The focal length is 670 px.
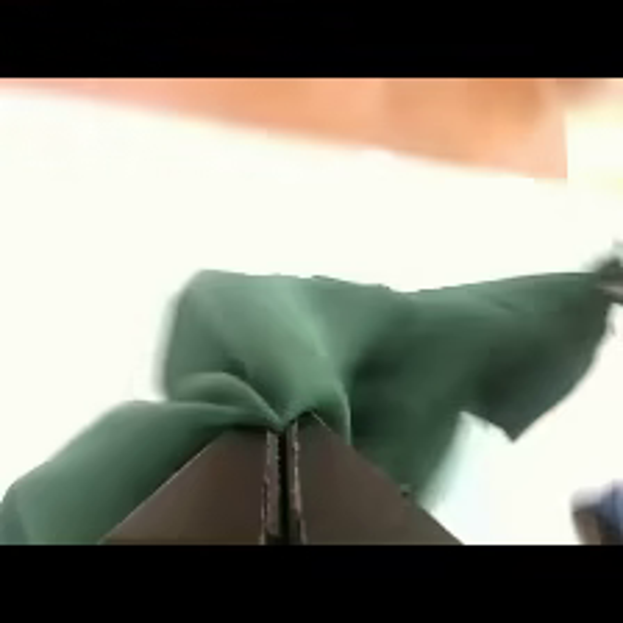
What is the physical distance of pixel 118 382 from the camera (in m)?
0.559

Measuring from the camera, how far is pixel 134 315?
591 mm

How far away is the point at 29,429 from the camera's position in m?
0.502

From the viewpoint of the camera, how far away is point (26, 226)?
1.829 ft

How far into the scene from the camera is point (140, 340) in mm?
585

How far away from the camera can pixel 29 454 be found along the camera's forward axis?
488 millimetres

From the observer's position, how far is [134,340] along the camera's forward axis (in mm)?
583
